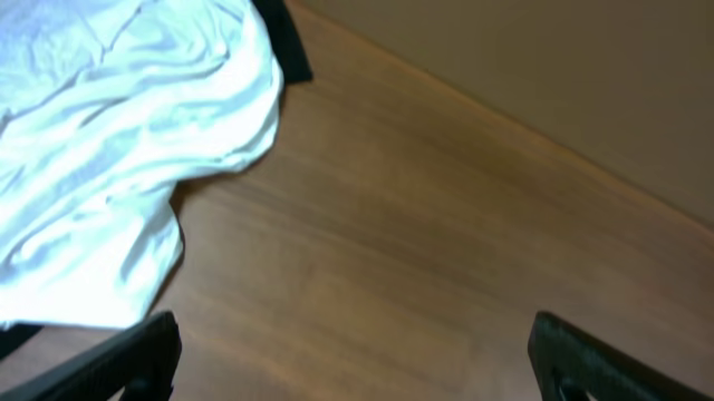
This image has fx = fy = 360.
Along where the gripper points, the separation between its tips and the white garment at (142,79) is 10.0 inches.
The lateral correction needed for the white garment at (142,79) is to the left.
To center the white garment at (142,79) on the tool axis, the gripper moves 7.3 inches left and 1.2 inches up.
